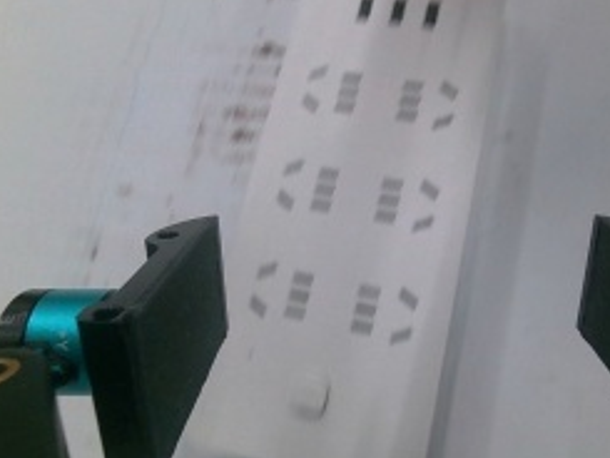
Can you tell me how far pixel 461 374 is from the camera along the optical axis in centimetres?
20.3

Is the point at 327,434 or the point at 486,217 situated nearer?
the point at 327,434

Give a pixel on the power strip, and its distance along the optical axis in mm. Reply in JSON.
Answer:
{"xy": [352, 215], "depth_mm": 202}

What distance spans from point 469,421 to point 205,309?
136 millimetres

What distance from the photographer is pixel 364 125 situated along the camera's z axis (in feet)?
0.693

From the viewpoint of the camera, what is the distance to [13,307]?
88 millimetres

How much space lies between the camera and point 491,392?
0.653ft

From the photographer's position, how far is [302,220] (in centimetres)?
20.5

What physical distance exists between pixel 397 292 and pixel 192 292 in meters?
0.108

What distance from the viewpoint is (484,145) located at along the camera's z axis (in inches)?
8.97

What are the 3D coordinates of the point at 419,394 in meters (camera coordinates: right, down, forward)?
(0.039, 0.056, 0.178)

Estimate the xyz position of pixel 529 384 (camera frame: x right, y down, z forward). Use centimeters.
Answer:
(8.6, 5.9, 19.7)

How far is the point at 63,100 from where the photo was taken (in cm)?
28.0

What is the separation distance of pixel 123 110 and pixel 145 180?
0.040 metres

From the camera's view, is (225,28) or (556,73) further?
(225,28)

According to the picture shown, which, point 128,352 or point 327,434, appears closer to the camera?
point 128,352

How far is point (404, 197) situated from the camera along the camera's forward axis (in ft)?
0.654

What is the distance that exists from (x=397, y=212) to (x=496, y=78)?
3.47 inches
